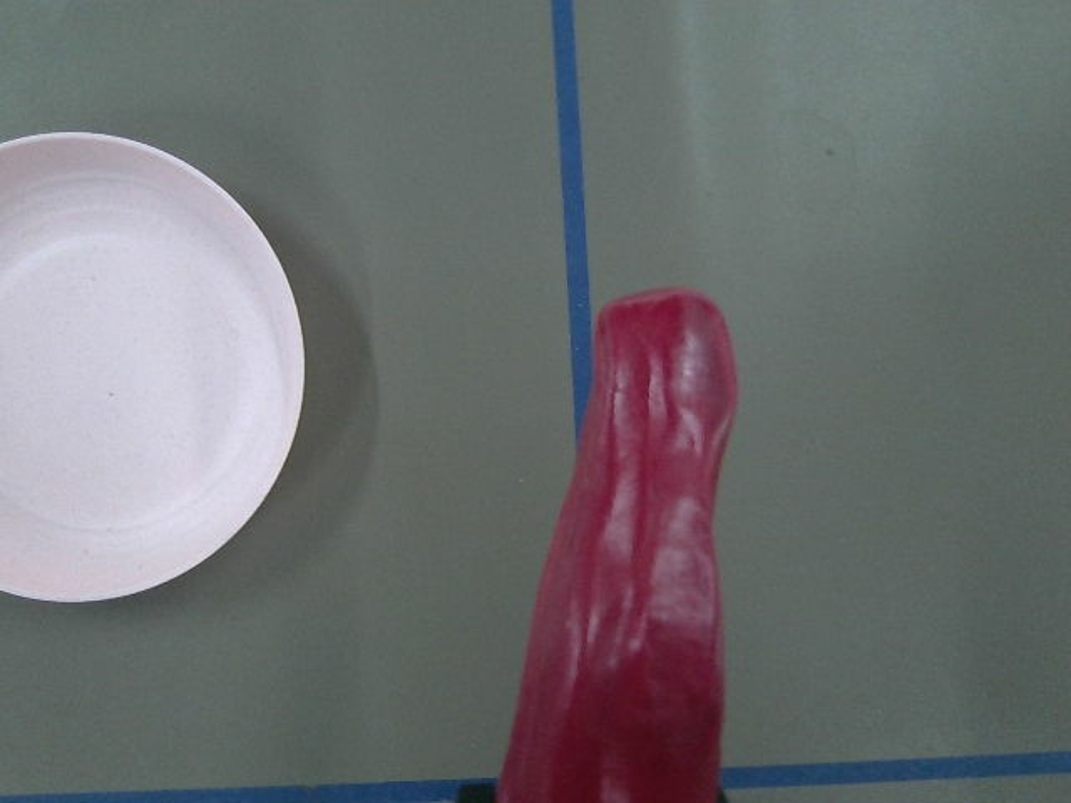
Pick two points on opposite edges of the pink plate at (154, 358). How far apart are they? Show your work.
True span ≈ 18.9 cm
Opposite edges: (152, 149), (152, 586)
Apparent span = 586 - 149 = 437 px
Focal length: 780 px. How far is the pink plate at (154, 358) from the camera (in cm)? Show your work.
Depth = focal length × true span / apparent span = 780 × 18.9 / 437 = 33.7 cm
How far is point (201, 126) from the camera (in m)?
0.363
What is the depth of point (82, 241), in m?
0.357
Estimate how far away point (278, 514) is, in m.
0.361
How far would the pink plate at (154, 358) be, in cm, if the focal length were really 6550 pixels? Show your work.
Depth = focal length × true span / apparent span = 6550 × 18.9 / 437 = 283.3 cm
